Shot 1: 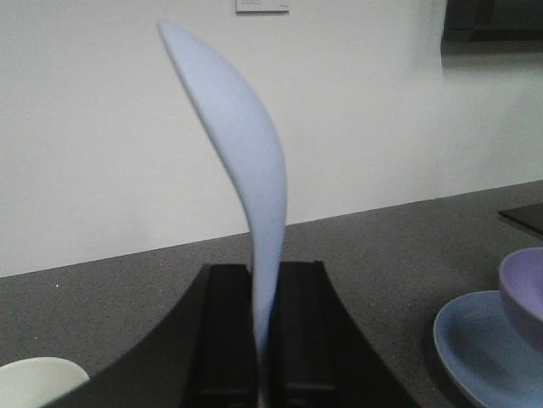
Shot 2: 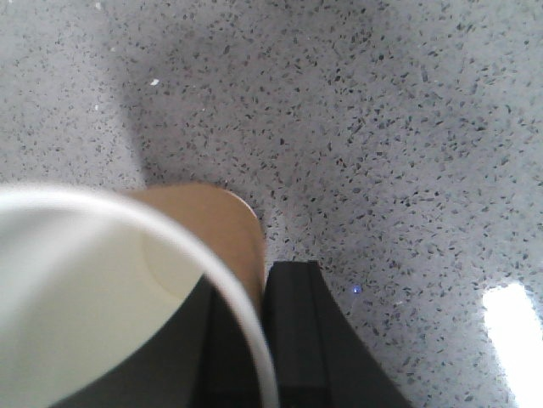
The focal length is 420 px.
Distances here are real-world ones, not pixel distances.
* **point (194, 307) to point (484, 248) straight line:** 0.14 meters
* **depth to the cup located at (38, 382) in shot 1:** 0.28 meters
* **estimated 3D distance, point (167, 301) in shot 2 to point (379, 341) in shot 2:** 0.10 meters
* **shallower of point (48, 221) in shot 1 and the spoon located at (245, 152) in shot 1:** the spoon located at (245, 152) in shot 1
